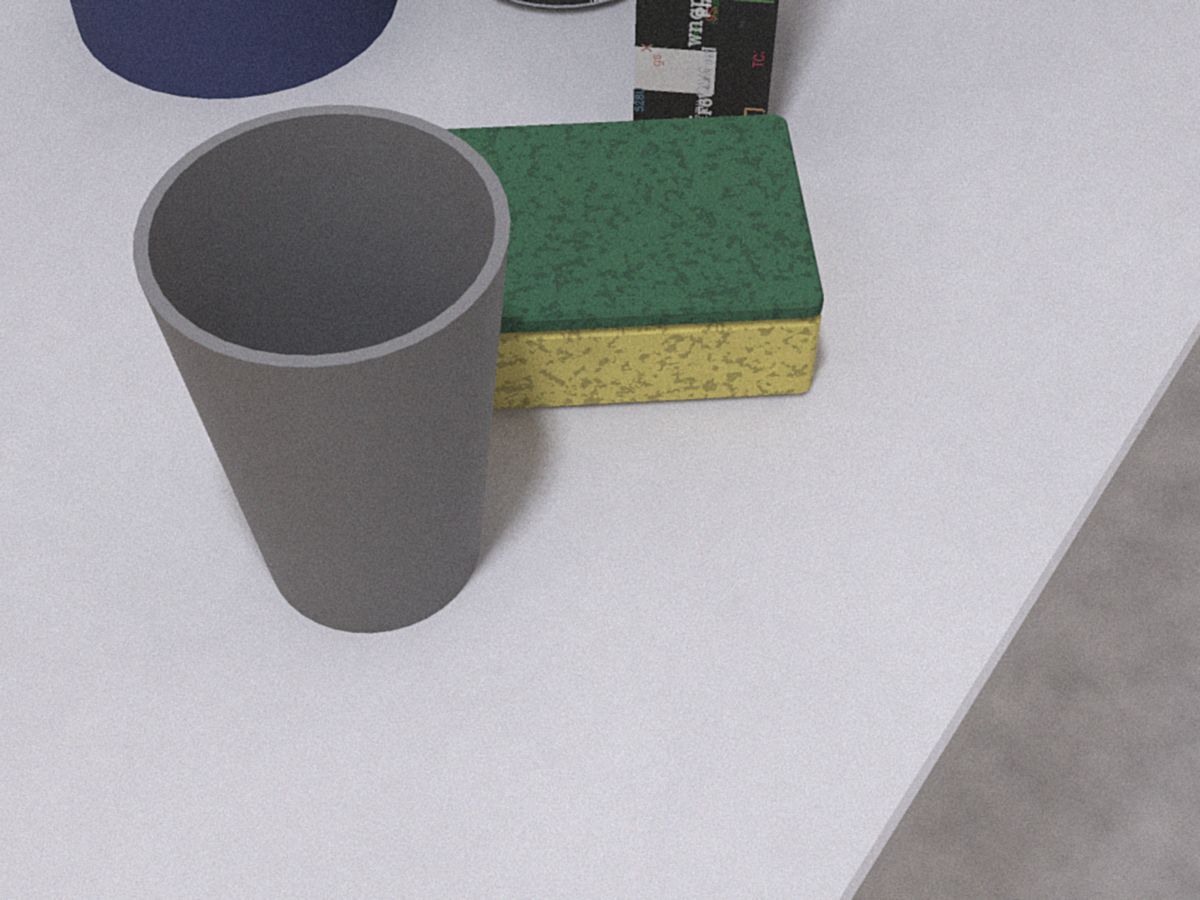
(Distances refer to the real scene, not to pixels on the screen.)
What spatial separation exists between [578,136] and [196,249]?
0.141m

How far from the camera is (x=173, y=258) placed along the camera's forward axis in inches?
14.42

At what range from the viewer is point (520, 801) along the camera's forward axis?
39.4 centimetres

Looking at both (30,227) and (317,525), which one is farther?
(30,227)

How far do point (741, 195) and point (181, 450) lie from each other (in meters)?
0.163

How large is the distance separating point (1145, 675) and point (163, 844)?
1.237 meters

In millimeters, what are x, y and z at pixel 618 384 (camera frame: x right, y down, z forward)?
(5, -17, 460)

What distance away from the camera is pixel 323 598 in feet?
1.345

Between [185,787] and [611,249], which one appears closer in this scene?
[185,787]

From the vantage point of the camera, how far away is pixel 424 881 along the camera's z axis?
15.04 inches

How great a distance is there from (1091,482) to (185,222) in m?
0.238

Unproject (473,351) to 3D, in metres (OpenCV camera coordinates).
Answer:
(-0.026, -0.020, 0.354)

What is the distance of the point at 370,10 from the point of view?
556mm

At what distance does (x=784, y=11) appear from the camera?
1.890 feet

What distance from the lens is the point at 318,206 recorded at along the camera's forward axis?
39.2 centimetres

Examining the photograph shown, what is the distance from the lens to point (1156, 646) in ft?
4.930

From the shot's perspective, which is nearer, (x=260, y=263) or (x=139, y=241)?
(x=139, y=241)
